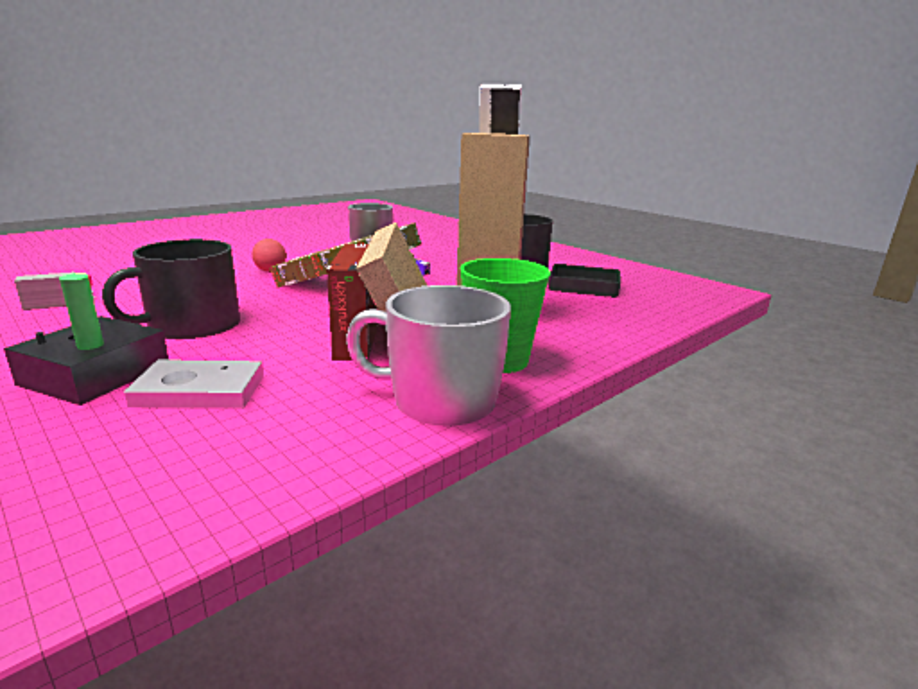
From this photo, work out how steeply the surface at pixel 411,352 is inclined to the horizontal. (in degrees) About 88°
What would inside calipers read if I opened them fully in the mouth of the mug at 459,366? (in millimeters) About 87 millimetres
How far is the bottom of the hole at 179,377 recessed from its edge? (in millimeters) About 8 millimetres
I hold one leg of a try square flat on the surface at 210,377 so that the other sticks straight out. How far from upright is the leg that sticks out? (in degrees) About 0°
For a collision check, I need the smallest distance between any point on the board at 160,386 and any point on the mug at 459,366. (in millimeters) About 82 millimetres
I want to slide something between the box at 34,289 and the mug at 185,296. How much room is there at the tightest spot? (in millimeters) About 109 millimetres
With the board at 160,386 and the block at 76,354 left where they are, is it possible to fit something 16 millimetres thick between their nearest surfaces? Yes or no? No
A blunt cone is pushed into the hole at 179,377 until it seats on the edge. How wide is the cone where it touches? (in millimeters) About 26 millimetres
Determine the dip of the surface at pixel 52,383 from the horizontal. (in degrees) About 90°
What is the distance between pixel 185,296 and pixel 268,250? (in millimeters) About 225 millimetres
